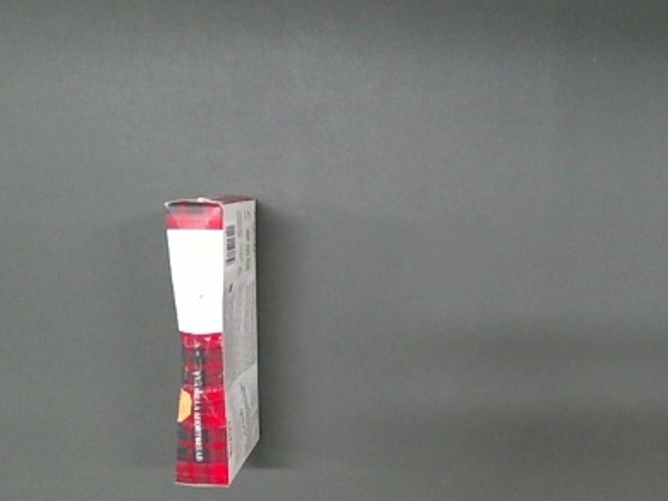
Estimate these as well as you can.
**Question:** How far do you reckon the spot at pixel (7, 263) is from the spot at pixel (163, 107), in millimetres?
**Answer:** about 178 millimetres

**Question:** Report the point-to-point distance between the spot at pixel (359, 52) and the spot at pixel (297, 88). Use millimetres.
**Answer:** about 54 millimetres

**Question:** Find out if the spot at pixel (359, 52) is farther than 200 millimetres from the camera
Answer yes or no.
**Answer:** yes

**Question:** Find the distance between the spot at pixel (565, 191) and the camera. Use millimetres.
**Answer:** about 513 millimetres

